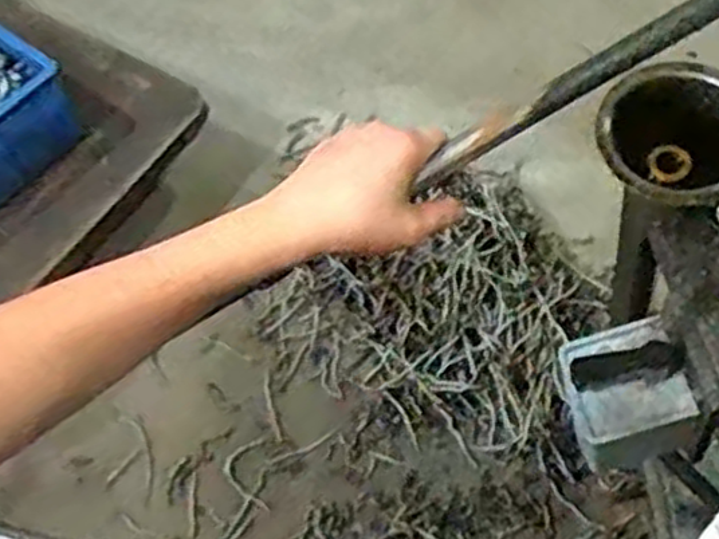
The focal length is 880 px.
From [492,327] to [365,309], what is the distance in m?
0.238

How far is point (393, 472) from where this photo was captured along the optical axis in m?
1.377

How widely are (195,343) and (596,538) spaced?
0.714 meters

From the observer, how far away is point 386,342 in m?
1.450

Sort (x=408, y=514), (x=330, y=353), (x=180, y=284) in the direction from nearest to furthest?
(x=180, y=284), (x=408, y=514), (x=330, y=353)

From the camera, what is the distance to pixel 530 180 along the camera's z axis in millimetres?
1630

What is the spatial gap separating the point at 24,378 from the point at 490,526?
3.262 ft

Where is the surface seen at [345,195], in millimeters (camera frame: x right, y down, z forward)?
(-7, -41, 487)

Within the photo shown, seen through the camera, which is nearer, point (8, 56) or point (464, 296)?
point (464, 296)

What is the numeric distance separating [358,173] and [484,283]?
2.938 feet

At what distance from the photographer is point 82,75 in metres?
1.489

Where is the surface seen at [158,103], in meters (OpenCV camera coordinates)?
(-0.325, -0.276, 1.526)

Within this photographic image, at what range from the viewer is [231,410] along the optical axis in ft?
4.859

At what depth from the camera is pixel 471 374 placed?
1.386m

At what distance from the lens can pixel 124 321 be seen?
0.458 meters

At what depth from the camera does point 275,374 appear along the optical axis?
4.939 ft

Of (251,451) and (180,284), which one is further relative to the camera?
(251,451)

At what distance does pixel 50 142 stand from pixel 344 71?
624mm

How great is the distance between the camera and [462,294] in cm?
137.6

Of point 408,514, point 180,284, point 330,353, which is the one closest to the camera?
point 180,284

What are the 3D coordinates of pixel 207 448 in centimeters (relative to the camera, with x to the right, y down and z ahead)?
(-23.0, 27.8, 145.7)

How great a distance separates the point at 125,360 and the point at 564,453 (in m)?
0.966

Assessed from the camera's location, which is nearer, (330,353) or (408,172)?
(408,172)
